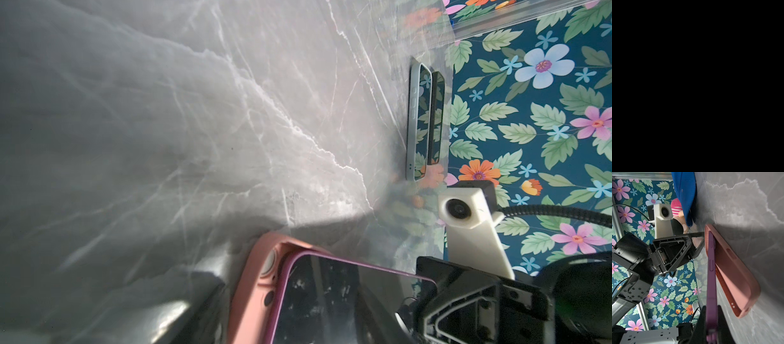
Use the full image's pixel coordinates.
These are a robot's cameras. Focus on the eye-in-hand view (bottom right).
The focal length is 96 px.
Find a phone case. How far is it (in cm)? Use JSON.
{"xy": [733, 273], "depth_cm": 12.1}
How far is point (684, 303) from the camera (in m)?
0.78
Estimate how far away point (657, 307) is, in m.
0.72
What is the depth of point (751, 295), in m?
0.09
